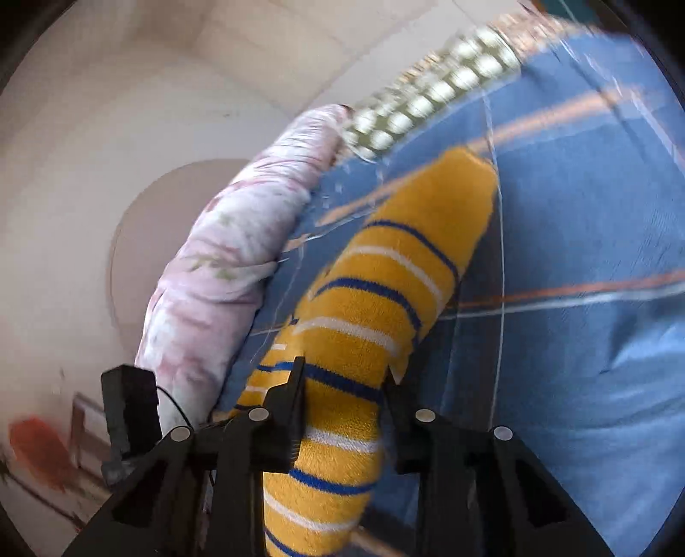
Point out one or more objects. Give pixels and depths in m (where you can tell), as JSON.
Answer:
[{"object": "quilt", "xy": [231, 274], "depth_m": 0.509}, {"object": "bed", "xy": [578, 300]}, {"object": "garment", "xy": [376, 317]}, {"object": "pillow", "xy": [428, 103], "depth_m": 0.359}]

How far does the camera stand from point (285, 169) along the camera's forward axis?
67.0cm

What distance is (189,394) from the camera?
448 millimetres

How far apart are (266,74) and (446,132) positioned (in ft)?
6.823

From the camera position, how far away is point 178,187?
1284 mm

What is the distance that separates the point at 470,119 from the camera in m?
0.300

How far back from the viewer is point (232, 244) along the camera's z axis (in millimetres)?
539

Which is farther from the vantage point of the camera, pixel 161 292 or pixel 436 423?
pixel 161 292

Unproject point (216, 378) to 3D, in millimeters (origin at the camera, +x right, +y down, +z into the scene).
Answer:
(-260, 179, 503)

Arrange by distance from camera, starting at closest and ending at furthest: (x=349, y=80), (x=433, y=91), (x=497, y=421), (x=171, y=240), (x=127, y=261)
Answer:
1. (x=497, y=421)
2. (x=433, y=91)
3. (x=127, y=261)
4. (x=171, y=240)
5. (x=349, y=80)

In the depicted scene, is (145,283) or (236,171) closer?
(145,283)

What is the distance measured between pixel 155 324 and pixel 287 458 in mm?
565

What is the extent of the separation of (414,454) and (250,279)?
1.742 feet

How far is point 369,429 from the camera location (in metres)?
0.094

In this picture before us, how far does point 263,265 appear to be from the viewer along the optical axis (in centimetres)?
58.2

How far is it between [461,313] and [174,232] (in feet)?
4.985

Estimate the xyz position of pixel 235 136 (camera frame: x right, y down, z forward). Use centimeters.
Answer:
(-75.0, -115.1, 156.3)

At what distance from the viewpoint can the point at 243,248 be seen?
0.552m
